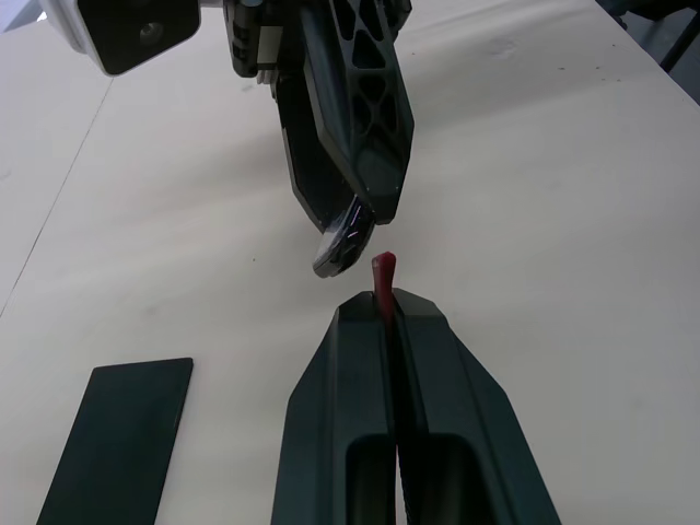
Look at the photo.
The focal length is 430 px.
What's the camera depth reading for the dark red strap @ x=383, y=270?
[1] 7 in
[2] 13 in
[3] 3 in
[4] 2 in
3
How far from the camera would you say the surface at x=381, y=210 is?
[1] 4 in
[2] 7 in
1
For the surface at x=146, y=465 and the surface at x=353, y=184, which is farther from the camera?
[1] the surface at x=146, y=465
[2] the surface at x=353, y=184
1
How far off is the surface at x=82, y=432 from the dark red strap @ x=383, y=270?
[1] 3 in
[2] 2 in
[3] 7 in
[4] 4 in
3
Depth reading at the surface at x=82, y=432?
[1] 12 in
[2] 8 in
2
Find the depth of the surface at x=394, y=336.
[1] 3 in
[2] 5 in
1
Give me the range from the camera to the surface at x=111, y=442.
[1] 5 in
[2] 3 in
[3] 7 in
3
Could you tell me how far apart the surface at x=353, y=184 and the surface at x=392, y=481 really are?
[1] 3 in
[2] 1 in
1
